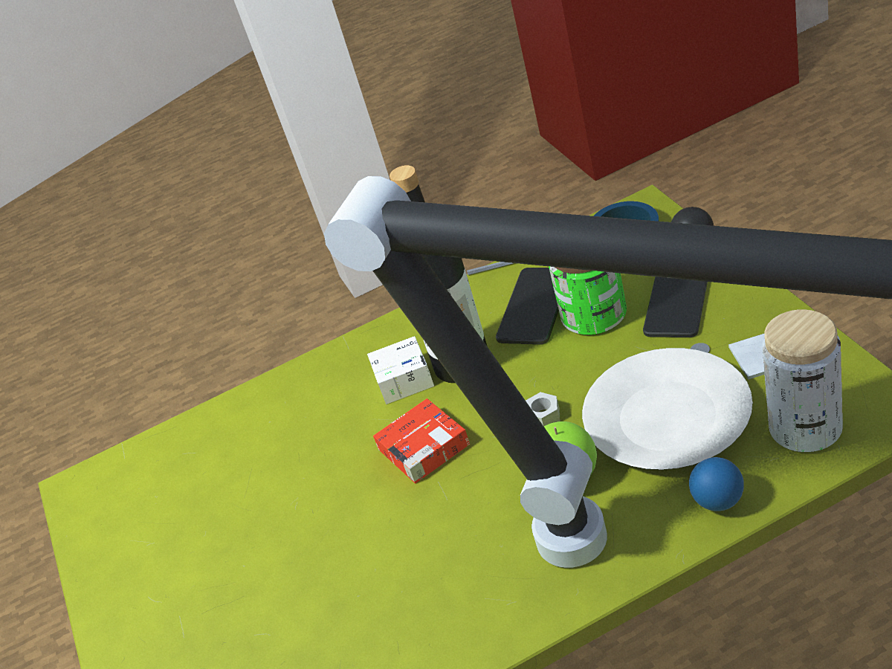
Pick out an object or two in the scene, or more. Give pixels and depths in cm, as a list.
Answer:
- phone [530, 309]: 154.2 cm
- ball [716, 484]: 119.6 cm

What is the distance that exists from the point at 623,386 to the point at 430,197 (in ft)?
5.824

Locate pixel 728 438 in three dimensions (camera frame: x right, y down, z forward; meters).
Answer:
(0.313, 0.116, 1.280)

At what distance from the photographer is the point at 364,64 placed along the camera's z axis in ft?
12.387

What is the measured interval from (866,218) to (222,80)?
2.255m

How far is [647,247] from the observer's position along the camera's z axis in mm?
925

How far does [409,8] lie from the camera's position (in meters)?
4.012

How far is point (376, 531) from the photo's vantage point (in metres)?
1.325

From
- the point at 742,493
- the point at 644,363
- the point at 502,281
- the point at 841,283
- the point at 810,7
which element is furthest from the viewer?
the point at 810,7

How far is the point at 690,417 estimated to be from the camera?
1336 mm

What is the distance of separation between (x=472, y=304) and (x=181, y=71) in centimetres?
277.3

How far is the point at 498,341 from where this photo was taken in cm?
151.6

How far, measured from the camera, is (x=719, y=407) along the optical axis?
1.334m

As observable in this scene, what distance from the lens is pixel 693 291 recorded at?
4.893 feet

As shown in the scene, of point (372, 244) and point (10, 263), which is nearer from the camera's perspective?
point (372, 244)

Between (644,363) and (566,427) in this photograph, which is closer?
(566,427)

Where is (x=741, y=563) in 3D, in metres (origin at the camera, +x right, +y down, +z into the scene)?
(0.513, 0.397, 2.003)

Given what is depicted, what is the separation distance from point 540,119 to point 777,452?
1988mm
